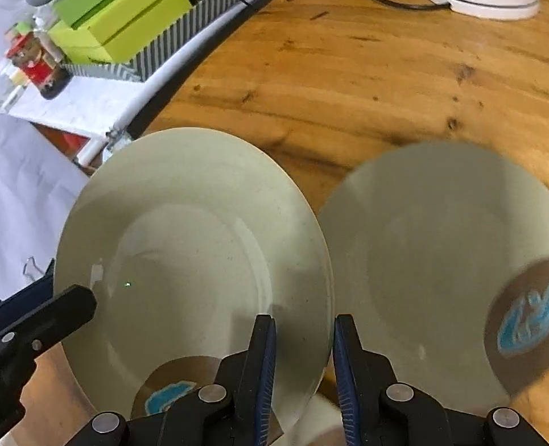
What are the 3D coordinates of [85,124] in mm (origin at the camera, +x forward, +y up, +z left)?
(407, 132, 253)

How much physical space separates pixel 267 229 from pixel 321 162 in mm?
112

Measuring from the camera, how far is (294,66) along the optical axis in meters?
0.303

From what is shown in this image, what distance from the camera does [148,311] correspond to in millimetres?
161

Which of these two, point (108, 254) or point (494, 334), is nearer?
point (494, 334)

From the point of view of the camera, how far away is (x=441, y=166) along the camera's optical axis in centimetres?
18.4

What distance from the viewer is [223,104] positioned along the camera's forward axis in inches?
12.09

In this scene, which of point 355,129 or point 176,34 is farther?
point 176,34

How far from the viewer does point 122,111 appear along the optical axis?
384 millimetres

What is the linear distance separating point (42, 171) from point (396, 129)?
1.071 metres

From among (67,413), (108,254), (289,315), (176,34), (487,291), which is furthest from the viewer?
(176,34)

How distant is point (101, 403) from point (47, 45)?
638 millimetres

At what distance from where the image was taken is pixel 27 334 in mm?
118

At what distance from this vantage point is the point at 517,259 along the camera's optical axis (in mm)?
150

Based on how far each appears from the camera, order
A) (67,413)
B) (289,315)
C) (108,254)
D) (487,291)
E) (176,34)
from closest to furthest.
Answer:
(289,315), (487,291), (108,254), (67,413), (176,34)

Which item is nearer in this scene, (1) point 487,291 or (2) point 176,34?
(1) point 487,291

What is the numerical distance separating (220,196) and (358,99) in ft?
0.531

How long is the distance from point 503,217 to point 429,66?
6.13 inches

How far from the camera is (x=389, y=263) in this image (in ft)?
0.581

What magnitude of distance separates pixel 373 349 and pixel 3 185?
1.103m

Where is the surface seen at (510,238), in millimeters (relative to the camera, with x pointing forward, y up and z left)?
(156, -7, -125)

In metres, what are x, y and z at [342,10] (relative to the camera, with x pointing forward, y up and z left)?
(0.335, 0.239, -0.072)

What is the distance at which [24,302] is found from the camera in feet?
0.499
